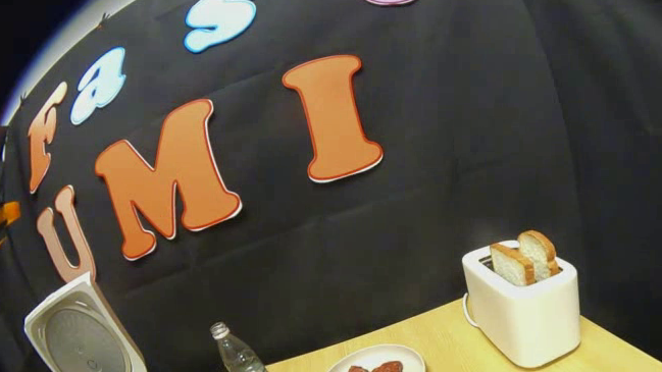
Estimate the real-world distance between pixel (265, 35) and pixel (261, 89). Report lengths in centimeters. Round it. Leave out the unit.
15

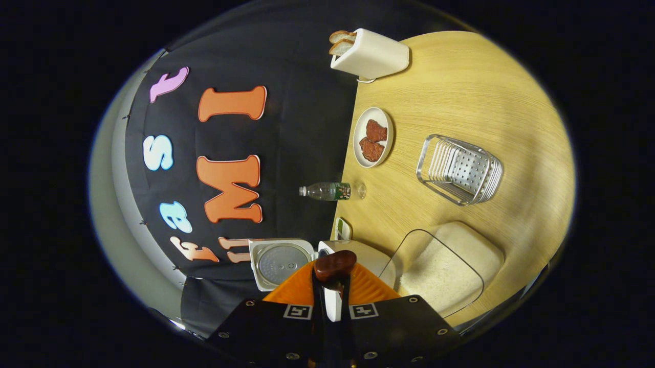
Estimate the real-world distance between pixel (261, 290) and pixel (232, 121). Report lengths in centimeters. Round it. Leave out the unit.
73

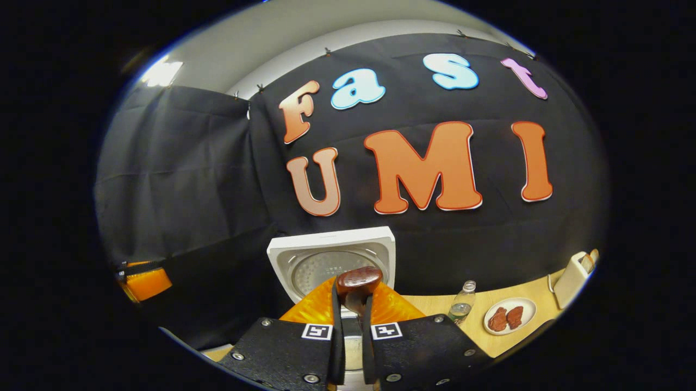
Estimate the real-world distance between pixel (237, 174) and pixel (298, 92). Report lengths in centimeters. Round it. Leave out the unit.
58

